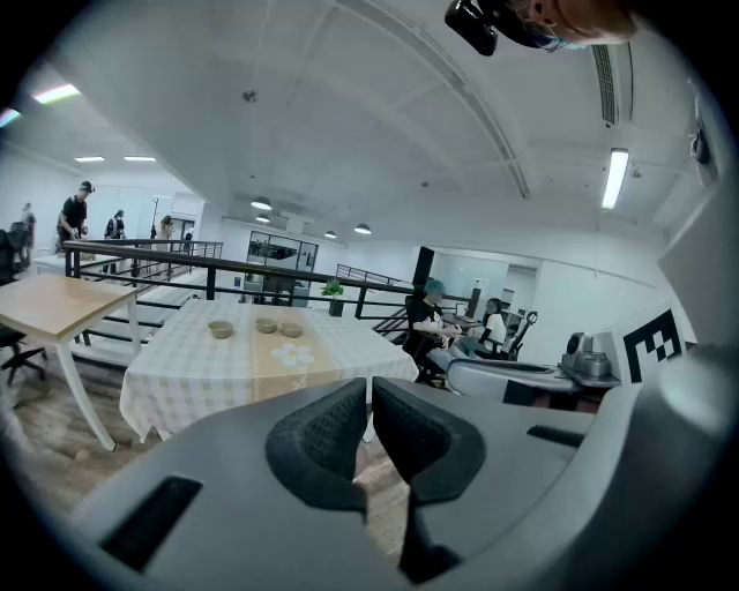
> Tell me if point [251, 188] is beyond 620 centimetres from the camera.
No.
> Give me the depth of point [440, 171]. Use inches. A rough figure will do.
That's 101 inches.
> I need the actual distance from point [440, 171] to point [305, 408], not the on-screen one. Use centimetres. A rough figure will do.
My estimate is 355 centimetres.
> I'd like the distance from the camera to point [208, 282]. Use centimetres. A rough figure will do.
Estimated at 106 centimetres.
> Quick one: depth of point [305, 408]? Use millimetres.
68 millimetres.
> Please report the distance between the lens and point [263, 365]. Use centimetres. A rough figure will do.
The camera is 57 centimetres from point [263, 365].
